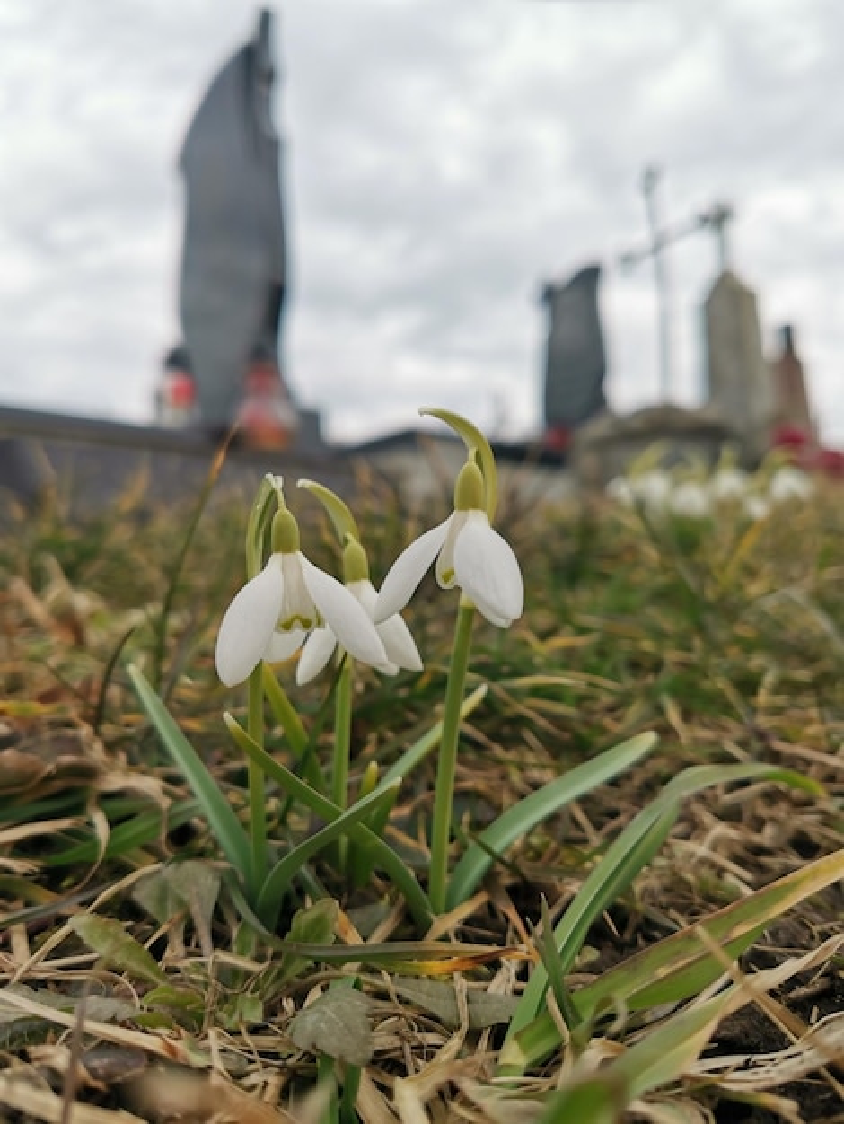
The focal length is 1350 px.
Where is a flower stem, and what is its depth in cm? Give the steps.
Location: (449, 760)
Opposite edges: (435, 911), (464, 598)
Size in the image = √((464 - 435)² + (911 - 598)²) = 314 px
Real size ≈ 6.3 cm
Distance = focal length · real size / size in the image = 1350 · 6.3 / 314 = 27.1 cm
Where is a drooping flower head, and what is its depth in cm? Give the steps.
Location: (462, 544)
Opposite edges: (464, 595), (480, 433)
Size in the image = √((480 - 464)² + (595 - 433)²) = 163 px
Real size ≈ 3.0 cm
Distance = focal length · real size / size in the image = 1350 · 3.0 / 163 = 24.8 cm
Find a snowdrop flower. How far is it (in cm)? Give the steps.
Location: (290, 611)
Opposite edges: (219, 631), (352, 593)
Size in the image = √((352 - 219)² + (631 - 593)²) = 138 px
Real size ≈ 2.5 cm
Distance = focal length · real size / size in the image = 1350 · 2.5 / 138 = 24.5 cm
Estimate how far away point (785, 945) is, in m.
0.285
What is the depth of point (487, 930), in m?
0.295
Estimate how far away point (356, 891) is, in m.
0.298
